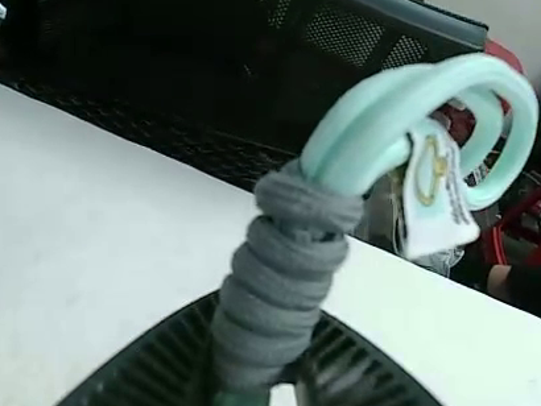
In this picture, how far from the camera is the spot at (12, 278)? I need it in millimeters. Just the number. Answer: 369
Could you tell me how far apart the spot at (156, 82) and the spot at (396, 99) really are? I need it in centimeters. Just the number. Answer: 54.9
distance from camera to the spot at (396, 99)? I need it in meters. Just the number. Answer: 0.111
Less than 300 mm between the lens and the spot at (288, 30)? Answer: no
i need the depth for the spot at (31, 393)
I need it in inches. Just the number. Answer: 12.9
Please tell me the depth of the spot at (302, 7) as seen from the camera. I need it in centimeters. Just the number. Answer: 47.4
